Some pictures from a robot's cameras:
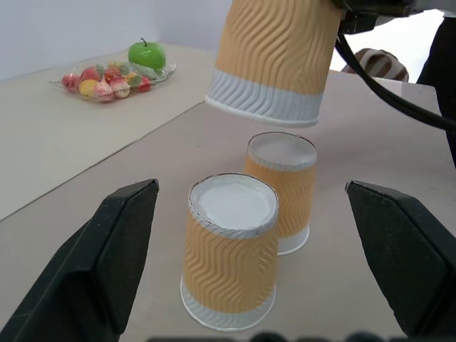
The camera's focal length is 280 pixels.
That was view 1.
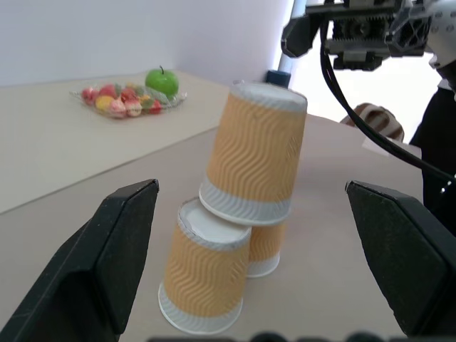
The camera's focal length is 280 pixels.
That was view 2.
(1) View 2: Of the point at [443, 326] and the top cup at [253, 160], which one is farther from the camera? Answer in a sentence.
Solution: Measured from the camera, the farther of the top cup at [253, 160] and the point at [443, 326] is the top cup at [253, 160].
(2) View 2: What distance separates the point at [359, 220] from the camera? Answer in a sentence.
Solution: Seen from the camera, the point at [359, 220] lies at a depth of 9.4 centimetres.
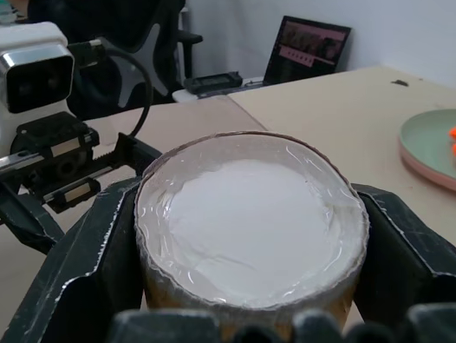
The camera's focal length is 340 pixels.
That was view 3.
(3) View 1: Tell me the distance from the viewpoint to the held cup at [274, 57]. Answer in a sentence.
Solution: The range from the camera to the held cup at [274, 57] is 13.9 centimetres.
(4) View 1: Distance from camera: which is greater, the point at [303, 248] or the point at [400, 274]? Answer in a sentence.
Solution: Checking the point at [303, 248] against the point at [400, 274], the farther from the camera turns out to be the point at [303, 248].
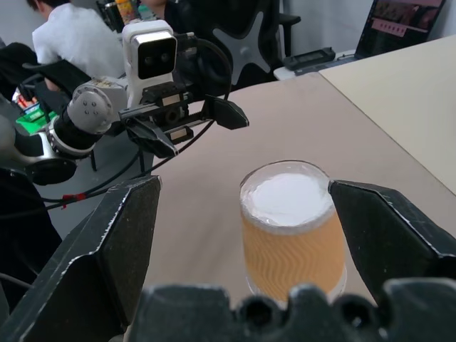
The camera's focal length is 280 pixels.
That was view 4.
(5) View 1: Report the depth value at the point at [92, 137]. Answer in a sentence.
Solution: The distance between the lens and the point at [92, 137] is 39.0 centimetres.
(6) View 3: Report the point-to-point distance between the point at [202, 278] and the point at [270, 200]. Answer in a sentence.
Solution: The point at [270, 200] lies at a distance from the point at [202, 278] of about 2.6 centimetres.
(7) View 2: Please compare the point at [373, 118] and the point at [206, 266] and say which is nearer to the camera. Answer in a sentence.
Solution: The nearer to the camera, of the point at [373, 118] and the point at [206, 266], is the point at [206, 266].
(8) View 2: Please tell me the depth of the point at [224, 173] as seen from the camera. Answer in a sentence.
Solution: Measured from the camera, the point at [224, 173] is 18.2 centimetres away.
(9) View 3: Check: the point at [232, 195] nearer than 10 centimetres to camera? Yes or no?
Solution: yes
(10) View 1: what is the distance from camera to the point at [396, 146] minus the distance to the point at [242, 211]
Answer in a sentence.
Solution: Subtracting the depth of the point at [242, 211] from that of the point at [396, 146] gives 23.9 centimetres.
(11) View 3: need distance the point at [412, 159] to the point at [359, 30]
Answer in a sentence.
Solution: A straight line from the point at [412, 159] to the point at [359, 30] would be 56.6 centimetres long.
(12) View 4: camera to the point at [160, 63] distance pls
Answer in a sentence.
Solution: The camera sees the point at [160, 63] at a depth of 27.2 centimetres.
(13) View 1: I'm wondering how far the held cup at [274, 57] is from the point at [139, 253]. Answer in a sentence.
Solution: The vector from the point at [139, 253] to the held cup at [274, 57] has a length of 11.0 centimetres.
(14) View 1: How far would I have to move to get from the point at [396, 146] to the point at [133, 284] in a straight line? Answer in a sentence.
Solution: The point at [396, 146] and the point at [133, 284] sit about 41.5 centimetres from each other.
